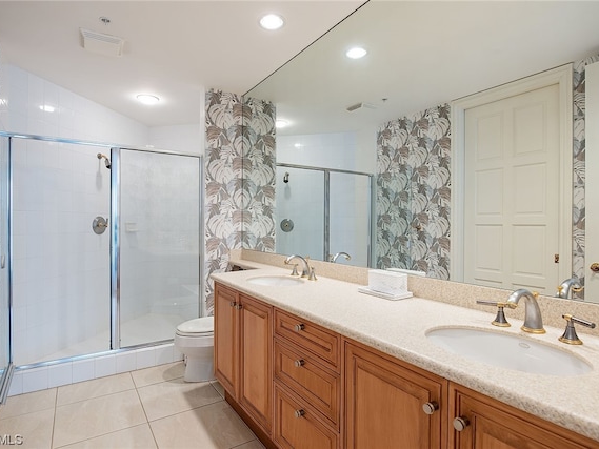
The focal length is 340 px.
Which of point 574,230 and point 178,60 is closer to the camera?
point 574,230

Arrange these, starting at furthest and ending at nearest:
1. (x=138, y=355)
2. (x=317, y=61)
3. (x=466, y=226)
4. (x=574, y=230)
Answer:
1. (x=138, y=355)
2. (x=317, y=61)
3. (x=466, y=226)
4. (x=574, y=230)

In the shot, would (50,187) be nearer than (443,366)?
No

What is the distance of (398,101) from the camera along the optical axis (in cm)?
176

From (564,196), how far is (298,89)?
1844 millimetres

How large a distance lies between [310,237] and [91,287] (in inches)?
85.6

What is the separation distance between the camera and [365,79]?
1978 millimetres

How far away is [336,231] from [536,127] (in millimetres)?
1222

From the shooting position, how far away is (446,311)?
1355mm

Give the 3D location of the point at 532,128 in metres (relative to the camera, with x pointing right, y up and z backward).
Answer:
(0.83, 0.34, -1.23)

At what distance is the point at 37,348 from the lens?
2658 millimetres

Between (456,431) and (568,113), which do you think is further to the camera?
(568,113)

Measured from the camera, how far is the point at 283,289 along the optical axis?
1.77 metres

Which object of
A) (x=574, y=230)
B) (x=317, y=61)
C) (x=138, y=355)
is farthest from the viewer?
(x=138, y=355)

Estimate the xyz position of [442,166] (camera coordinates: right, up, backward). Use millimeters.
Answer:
(645, 262, -1537)

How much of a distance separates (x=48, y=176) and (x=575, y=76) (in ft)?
11.4

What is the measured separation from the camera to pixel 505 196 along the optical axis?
1292 mm

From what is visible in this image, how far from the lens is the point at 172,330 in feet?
9.68

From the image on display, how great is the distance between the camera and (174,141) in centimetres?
426

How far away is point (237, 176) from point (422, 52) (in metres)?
1.87

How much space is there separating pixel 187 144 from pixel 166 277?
1.92 meters

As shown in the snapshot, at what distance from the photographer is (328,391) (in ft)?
4.05

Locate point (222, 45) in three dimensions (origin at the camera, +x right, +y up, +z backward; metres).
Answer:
(-0.51, 1.19, -2.21)
